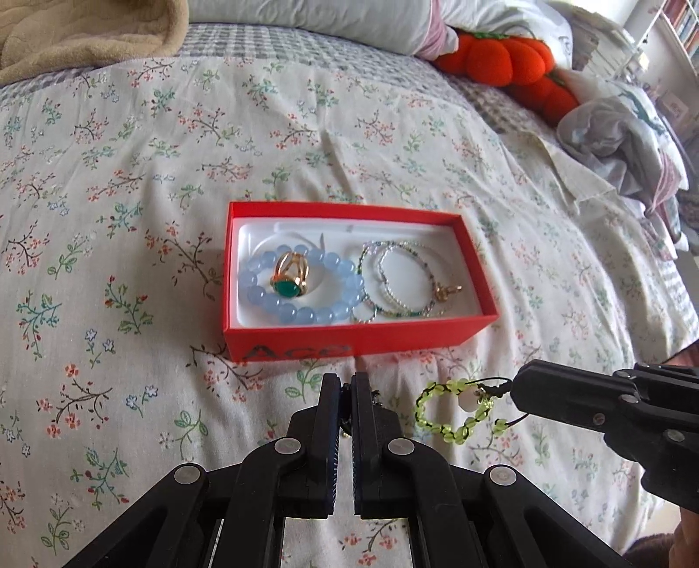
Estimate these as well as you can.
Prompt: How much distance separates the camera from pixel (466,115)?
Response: 46 centimeters

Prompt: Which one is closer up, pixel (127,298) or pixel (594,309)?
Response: Pixel (127,298)

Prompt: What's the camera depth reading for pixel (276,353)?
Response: 20 centimeters

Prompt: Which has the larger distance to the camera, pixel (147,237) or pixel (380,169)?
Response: Pixel (380,169)

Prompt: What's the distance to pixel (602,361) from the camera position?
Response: 30 centimeters

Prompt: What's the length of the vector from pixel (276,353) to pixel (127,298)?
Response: 12 centimeters

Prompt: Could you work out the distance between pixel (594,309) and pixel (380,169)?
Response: 34 centimeters

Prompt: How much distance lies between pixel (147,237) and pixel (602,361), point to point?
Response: 50 centimeters

